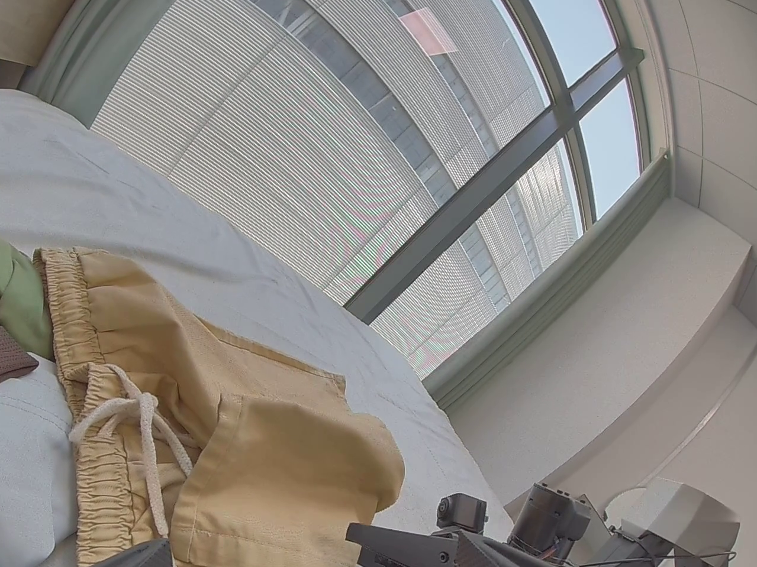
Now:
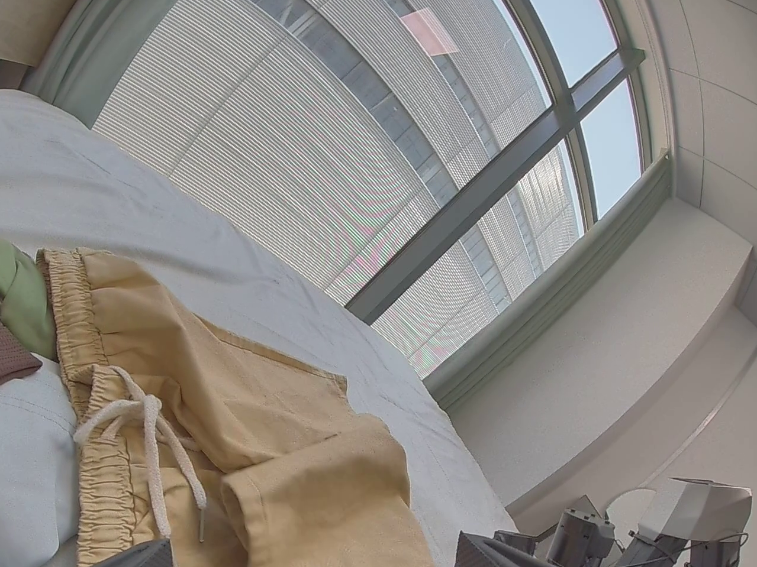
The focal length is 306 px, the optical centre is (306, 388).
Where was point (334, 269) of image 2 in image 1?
[332, 269]
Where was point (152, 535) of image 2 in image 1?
[151, 534]
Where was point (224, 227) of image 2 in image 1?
[222, 226]
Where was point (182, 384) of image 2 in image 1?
[179, 381]
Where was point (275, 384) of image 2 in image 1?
[273, 383]
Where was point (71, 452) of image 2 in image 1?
[68, 452]
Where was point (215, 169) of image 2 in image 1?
[213, 169]
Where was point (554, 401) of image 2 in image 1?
[553, 401]
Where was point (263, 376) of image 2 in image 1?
[261, 375]
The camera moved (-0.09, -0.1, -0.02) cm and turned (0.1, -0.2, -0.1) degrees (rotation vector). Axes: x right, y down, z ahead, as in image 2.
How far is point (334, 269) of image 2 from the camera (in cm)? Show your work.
Match in image 1: (332, 269)
Lens distortion: small
Without the rotation = (332, 269) rotated by (-0.1, 0.2, 0.1) degrees = (333, 270)
Parallax in x = 333 - 334 = -1 px, too small to triangulate
Estimated depth ≈ 124.6 cm
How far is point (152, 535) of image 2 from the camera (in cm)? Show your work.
Match in image 1: (151, 534)
Lens distortion: too large to triangulate
Estimated depth ≈ 14.7 cm
